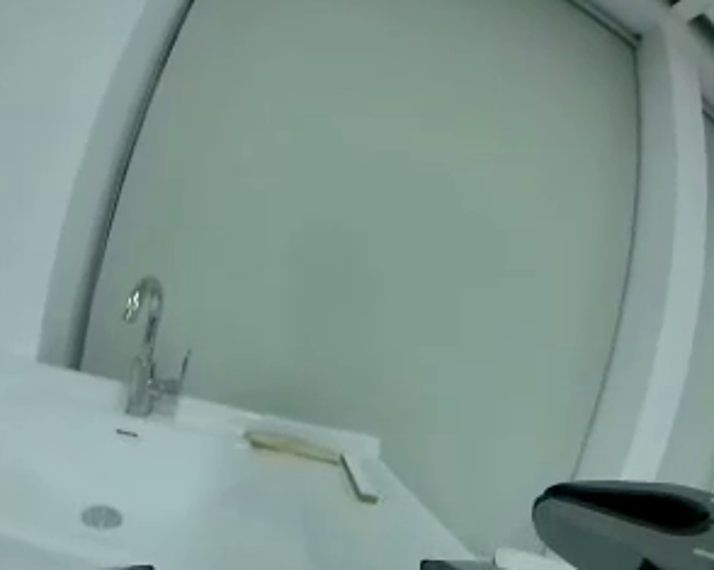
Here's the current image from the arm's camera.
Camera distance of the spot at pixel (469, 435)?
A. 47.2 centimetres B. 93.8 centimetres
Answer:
B
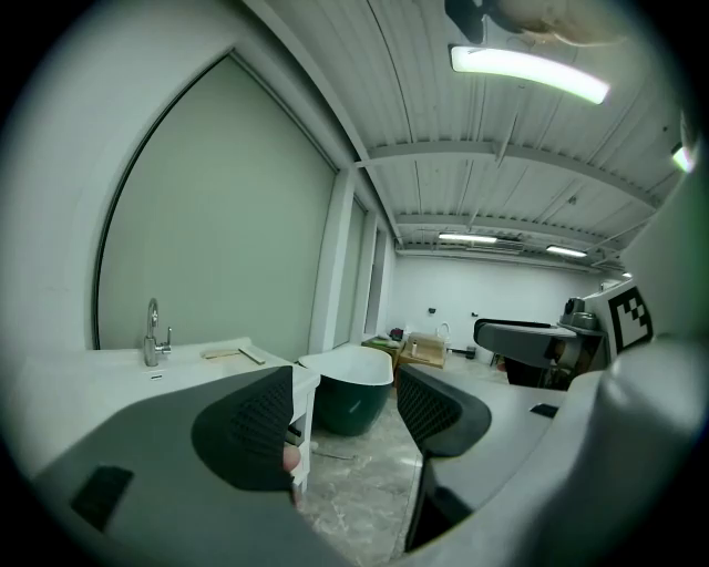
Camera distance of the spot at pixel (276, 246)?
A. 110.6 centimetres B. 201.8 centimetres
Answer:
A
